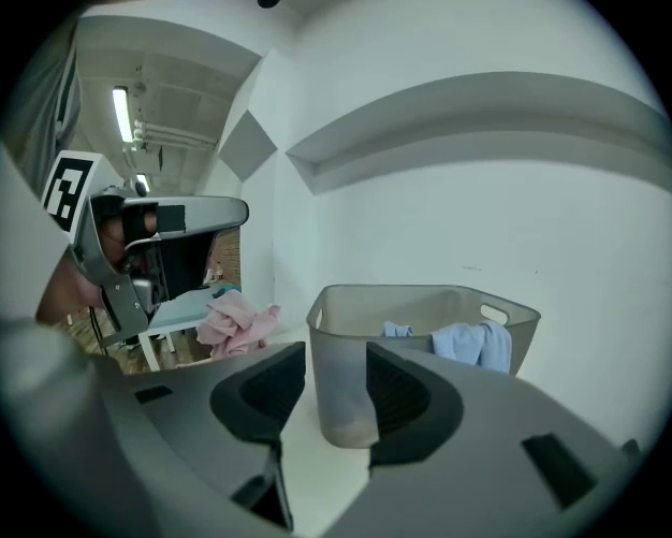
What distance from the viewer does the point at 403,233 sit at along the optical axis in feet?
1.434

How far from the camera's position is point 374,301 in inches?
14.51

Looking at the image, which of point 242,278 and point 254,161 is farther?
point 242,278

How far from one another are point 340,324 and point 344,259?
27.4 cm

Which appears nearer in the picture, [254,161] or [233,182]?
[254,161]

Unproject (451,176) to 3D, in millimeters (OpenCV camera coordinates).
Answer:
(297, -237, 329)

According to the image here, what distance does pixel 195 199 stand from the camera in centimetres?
8.9

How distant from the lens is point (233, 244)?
1.402 m

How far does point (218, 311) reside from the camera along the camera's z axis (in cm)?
28.3

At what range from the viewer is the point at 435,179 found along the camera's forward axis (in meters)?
0.358

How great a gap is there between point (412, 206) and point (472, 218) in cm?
16.1

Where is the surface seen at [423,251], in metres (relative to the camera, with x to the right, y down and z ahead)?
(0.237, -0.046, 0.405)

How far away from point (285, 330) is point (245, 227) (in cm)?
52.7

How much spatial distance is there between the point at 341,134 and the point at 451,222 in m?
0.427

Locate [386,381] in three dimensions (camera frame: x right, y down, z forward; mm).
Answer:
(26, 59, 73)

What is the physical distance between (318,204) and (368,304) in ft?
1.537

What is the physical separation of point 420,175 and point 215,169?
90.73 inches

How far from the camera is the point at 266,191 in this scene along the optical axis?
0.565 metres

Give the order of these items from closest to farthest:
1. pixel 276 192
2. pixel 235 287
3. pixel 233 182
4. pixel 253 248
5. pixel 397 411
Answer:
pixel 397 411 < pixel 276 192 < pixel 253 248 < pixel 233 182 < pixel 235 287

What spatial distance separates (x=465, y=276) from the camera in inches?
13.38

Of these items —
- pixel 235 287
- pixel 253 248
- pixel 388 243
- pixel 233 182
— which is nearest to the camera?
pixel 388 243

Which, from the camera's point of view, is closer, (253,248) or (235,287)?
(253,248)

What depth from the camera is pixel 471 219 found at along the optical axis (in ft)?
1.035
